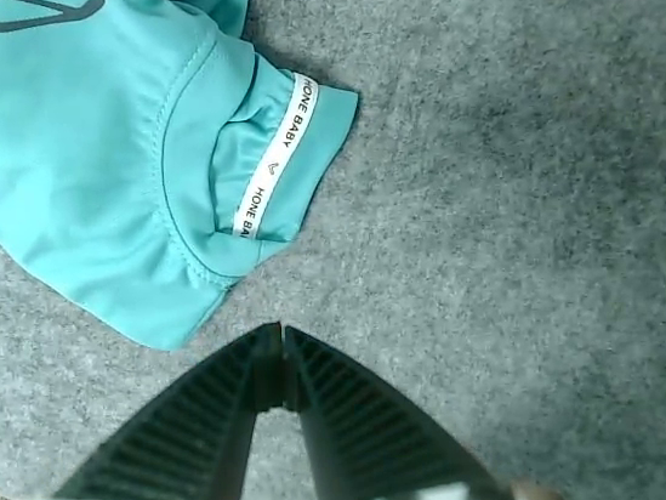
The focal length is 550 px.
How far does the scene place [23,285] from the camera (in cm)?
24.9

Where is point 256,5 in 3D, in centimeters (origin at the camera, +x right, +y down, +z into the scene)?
(-3.1, -9.9, 22.0)

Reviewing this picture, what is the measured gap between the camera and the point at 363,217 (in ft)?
0.76

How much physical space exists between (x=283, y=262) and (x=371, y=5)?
0.364 ft

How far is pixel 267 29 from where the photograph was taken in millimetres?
222

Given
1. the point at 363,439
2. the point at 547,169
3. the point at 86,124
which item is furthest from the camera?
the point at 547,169

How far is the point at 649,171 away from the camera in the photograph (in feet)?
0.73

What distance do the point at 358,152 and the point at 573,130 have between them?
8.5cm

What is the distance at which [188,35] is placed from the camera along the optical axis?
0.18 meters

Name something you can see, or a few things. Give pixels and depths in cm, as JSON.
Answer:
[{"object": "crumpled teal shirt", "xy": [86, 135], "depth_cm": 20.0}]

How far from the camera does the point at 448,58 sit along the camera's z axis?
0.720 ft

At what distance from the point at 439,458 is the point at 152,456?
4.6 centimetres

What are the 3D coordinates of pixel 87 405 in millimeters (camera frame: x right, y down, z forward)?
(-116, 74, 257)

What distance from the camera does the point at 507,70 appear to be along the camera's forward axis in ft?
0.72

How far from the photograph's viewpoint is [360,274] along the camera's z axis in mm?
237

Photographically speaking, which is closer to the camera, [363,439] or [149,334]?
[363,439]

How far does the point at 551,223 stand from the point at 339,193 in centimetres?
8.8
